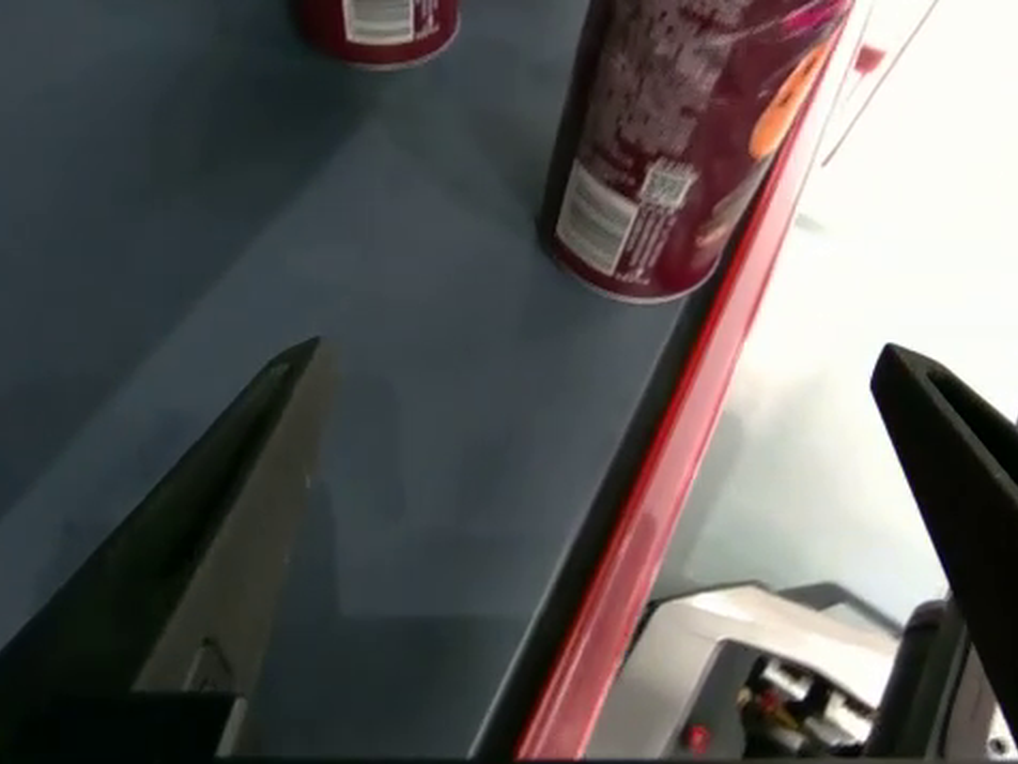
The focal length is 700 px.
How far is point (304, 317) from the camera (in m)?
0.215
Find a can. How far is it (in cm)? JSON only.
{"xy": [696, 67], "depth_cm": 16.2}
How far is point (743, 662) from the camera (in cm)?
87.0
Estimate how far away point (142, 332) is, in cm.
20.6
